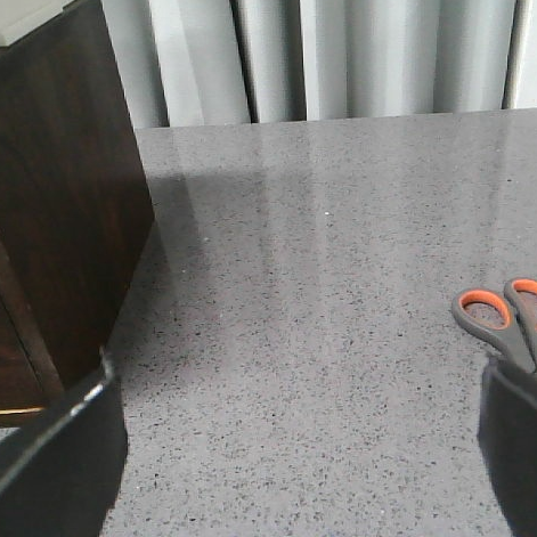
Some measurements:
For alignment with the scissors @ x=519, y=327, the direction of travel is right.
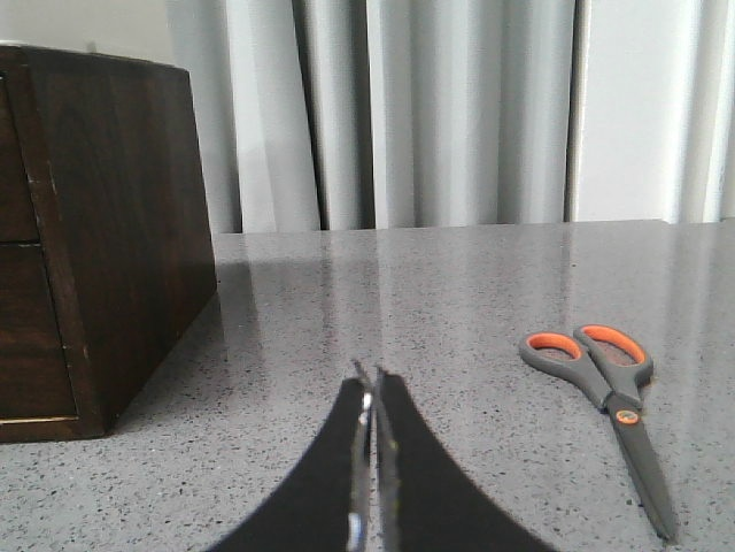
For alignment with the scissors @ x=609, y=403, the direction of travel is right.
